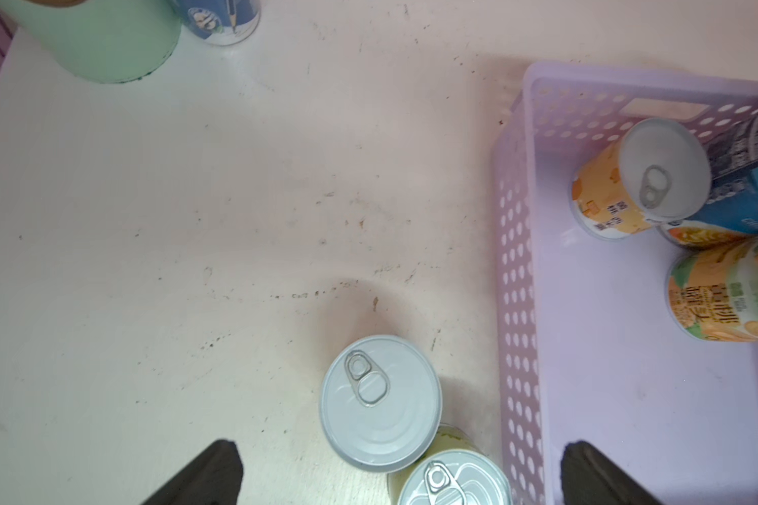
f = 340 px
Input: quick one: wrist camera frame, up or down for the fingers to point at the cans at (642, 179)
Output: up
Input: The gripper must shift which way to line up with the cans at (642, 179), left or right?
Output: right
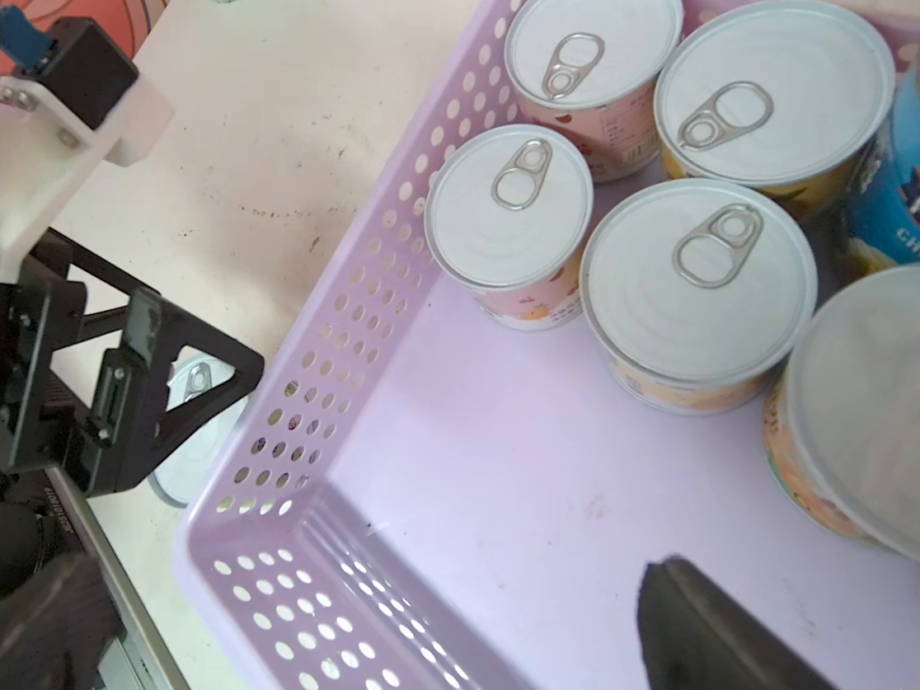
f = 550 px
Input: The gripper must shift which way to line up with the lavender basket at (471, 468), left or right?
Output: right
